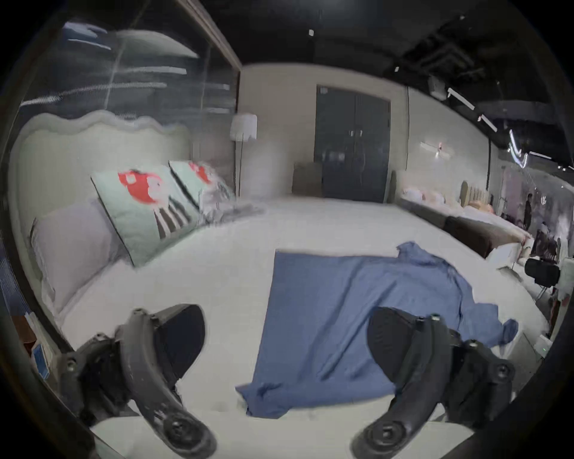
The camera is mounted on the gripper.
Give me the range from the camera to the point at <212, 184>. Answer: 0.989 m.
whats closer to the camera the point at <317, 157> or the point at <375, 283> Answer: The point at <375, 283>.
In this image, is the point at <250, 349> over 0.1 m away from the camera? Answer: Yes.
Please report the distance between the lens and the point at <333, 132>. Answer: 2.565 m.
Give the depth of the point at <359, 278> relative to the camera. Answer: 0.413 m.
